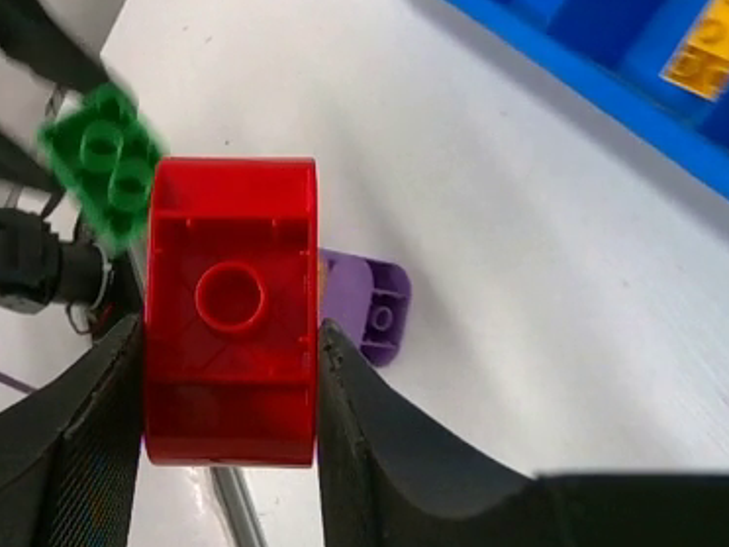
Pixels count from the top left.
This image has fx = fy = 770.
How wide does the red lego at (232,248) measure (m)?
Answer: I'd say 0.031 meters.
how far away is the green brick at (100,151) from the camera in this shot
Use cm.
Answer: The depth is 24.3 centimeters.
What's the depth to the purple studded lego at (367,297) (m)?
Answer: 0.429 meters from the camera.
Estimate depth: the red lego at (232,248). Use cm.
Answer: 14.0 centimeters, roughly.
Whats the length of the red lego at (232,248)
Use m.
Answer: Looks like 0.056 meters.
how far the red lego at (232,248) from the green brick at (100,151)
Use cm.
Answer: I get 11.7 centimeters.
